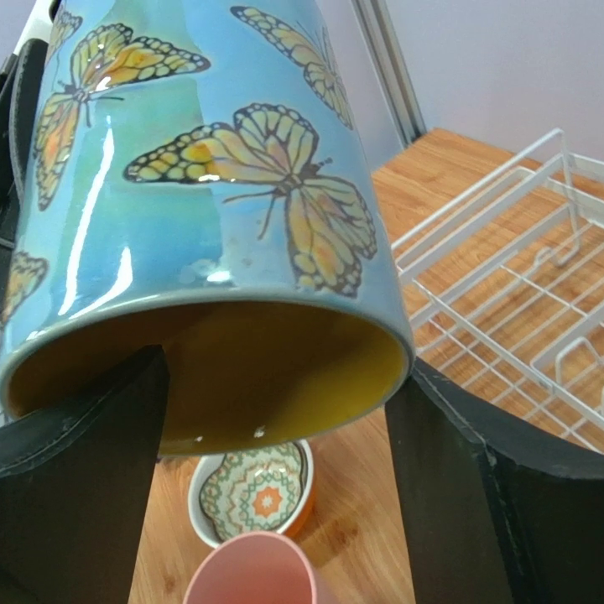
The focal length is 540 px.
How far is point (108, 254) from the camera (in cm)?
9.0
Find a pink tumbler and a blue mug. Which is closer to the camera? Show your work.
Pink tumbler: pixel (255, 571), depth ≈ 34.8 cm
Blue mug: pixel (202, 248), depth ≈ 8.8 cm
Compare the depths: 8.8 < 34.8
Closer to the camera: blue mug
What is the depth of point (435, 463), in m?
0.098
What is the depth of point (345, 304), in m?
0.092
